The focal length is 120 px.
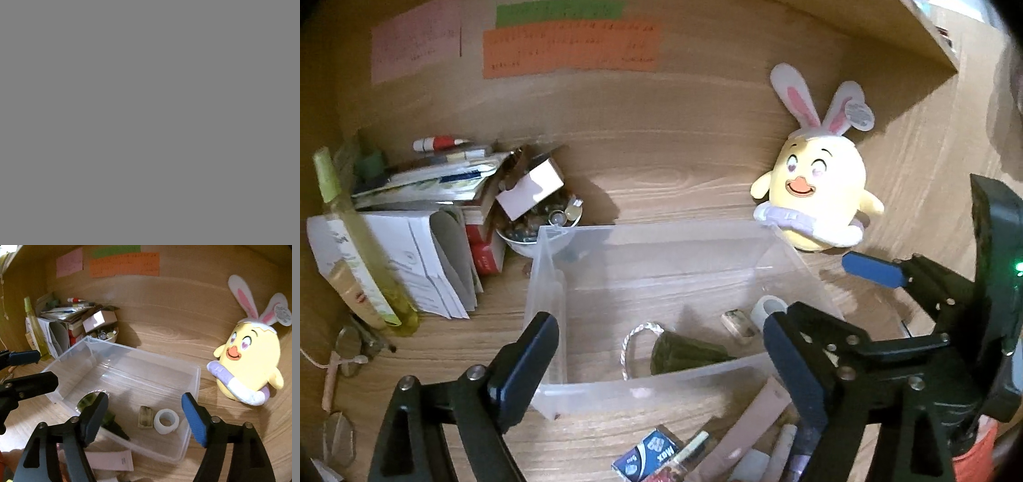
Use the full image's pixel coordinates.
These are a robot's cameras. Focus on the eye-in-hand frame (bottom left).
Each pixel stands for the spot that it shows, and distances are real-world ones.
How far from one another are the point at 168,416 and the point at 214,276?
1.027 ft

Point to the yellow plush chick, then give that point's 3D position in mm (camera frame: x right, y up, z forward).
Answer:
(249,362), at (181, 2, 162)

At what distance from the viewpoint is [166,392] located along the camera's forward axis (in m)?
0.252

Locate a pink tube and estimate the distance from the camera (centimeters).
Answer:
[112,459], 12.9 centimeters

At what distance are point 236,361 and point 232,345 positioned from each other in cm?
4.3

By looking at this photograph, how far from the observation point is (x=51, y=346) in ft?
0.907

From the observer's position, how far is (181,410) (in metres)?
0.221

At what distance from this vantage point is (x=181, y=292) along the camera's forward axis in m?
0.256

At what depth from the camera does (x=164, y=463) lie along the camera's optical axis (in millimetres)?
143

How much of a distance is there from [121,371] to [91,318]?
162 millimetres

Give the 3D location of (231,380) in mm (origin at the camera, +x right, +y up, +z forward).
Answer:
(147, -28, 175)

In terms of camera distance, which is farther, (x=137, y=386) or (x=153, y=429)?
(x=137, y=386)

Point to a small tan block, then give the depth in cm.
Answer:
(145, 416), 19.4 cm

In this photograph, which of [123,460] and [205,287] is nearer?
[123,460]

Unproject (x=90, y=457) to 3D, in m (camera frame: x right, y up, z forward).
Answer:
(-0.080, -0.136, 0.127)

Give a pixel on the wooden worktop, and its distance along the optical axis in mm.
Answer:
(166, 334), 339 mm

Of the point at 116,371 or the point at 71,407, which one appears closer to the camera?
the point at 71,407

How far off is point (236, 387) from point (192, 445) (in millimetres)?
122

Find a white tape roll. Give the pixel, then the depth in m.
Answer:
(166, 421), 0.193 m

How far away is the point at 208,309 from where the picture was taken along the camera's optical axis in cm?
25.9

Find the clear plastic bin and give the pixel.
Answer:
(192, 382)

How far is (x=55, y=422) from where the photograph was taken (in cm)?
17.6

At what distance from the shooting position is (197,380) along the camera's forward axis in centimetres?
18.3
